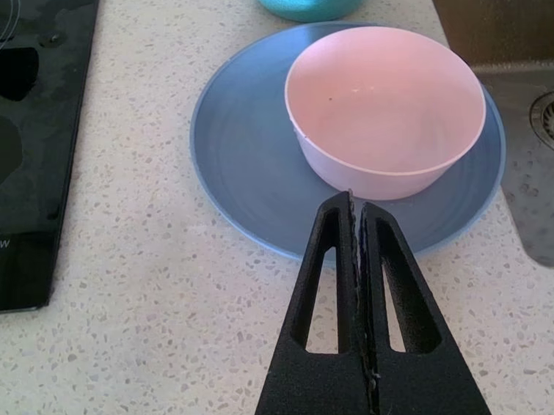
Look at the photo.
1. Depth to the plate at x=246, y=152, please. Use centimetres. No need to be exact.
It's about 32 centimetres away.
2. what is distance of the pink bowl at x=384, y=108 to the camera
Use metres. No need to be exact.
About 0.33 metres from the camera.
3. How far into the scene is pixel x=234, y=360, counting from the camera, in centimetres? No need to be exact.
Looks like 26 centimetres.
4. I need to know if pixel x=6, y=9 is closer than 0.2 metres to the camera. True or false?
false
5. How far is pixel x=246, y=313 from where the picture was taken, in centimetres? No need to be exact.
Pixel x=246, y=313 sits about 28 centimetres away.
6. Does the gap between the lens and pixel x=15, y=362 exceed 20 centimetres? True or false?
true
